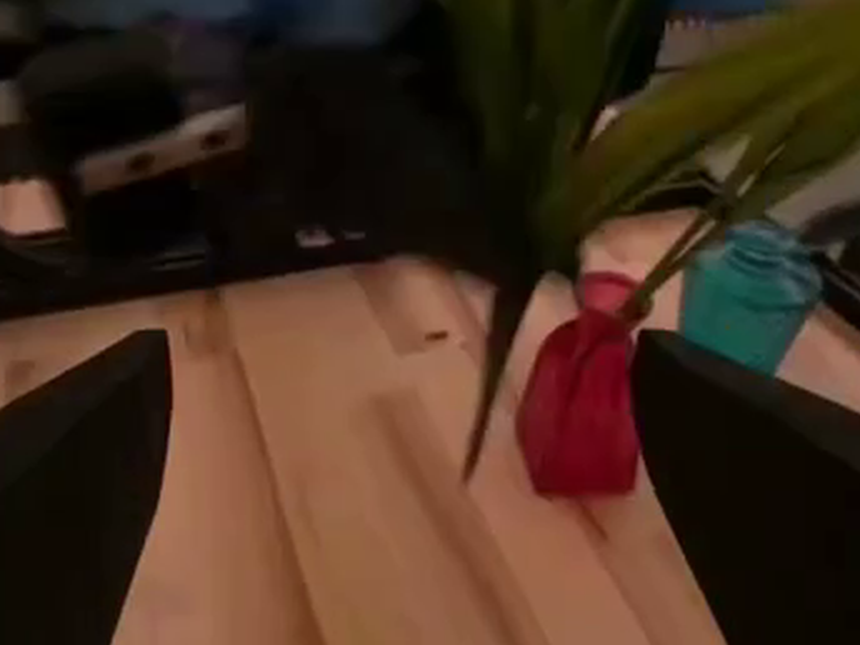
Query: If things can only be pushed rightward in the camera's view, which of the blue vase at [751, 293] or the red vase at [571, 421] should be pushed to widen the gap between them?
Result: the blue vase
Query: If the blue vase at [751, 293] and the red vase at [571, 421] were packed into a tray keeping their left-to-right order from the photo, which end would the blue vase at [751, 293] go in, right or left?
Result: right
